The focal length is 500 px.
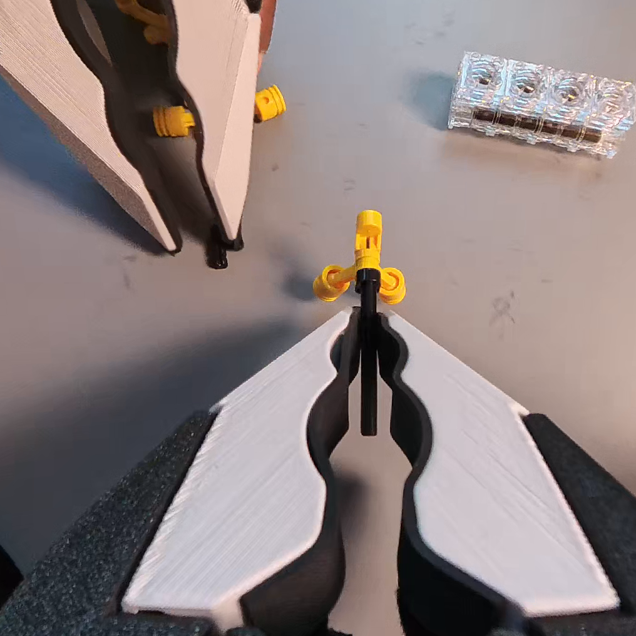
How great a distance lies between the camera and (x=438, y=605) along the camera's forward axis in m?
0.066

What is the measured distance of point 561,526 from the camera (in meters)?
0.068

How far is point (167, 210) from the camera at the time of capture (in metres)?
0.172

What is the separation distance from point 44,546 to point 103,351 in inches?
2.42

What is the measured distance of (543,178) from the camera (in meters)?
0.192

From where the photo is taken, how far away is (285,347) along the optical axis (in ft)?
0.569

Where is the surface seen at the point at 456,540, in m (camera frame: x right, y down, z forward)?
(0.020, 0.032, 0.067)

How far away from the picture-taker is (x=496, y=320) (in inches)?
6.87

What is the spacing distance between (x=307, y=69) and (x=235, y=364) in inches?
4.69

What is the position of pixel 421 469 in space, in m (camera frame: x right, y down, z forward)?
(0.018, 0.026, 0.080)

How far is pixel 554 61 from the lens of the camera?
209 millimetres

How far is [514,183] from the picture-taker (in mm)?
191

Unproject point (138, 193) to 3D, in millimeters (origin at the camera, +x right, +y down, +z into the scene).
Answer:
(-51, -35, 160)

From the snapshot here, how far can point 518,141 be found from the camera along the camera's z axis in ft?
0.646
